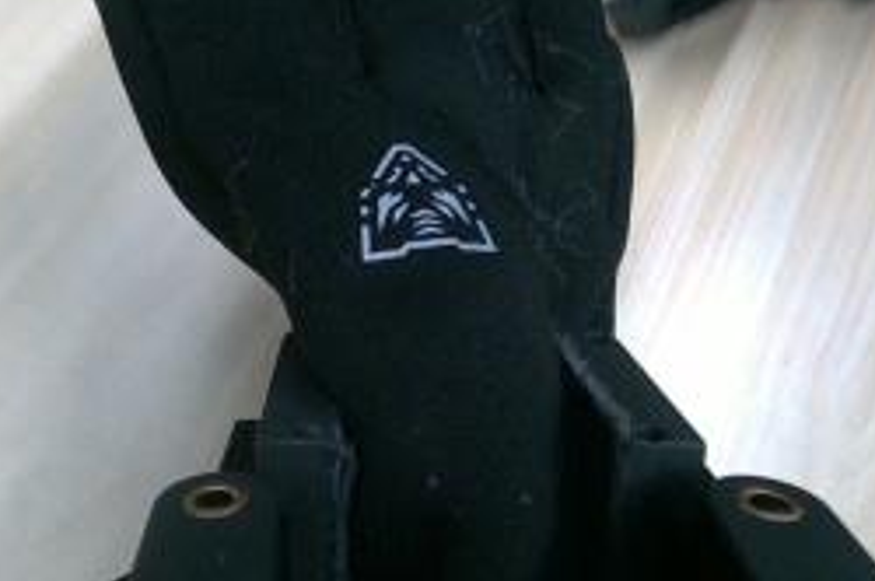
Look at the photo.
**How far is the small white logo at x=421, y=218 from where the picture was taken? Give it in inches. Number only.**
3.4

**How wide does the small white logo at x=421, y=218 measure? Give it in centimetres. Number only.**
1.2

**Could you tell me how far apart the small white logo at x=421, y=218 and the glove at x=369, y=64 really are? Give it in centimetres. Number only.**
2.3

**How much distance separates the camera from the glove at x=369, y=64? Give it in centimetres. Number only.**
9.6

